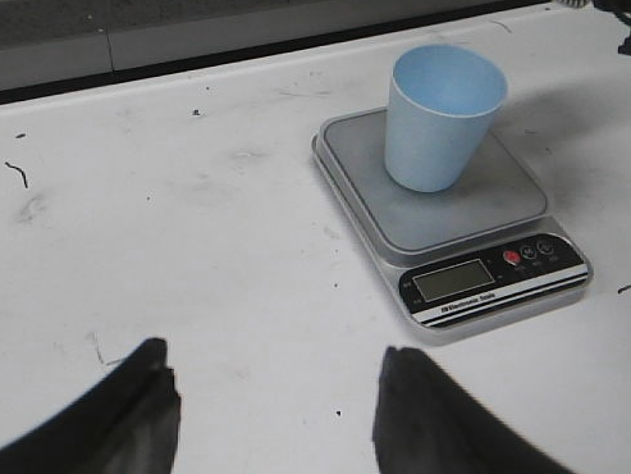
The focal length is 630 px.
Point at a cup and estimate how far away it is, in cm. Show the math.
Pixel: (447, 90)
Opposite edges: (396, 181), (466, 50)
Apparent size = sqrt((466 - 396)^2 + (181 - 50)^2) = 149 px
Actual size ≈ 10.1 cm
Distance from the camera = focal length * actual size / apparent size = 630 * 10.1 / 149 = 42.7 cm
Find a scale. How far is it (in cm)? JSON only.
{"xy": [472, 256], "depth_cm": 44.6}
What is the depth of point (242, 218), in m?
0.486
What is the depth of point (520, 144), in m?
0.561
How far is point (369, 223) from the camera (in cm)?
44.6
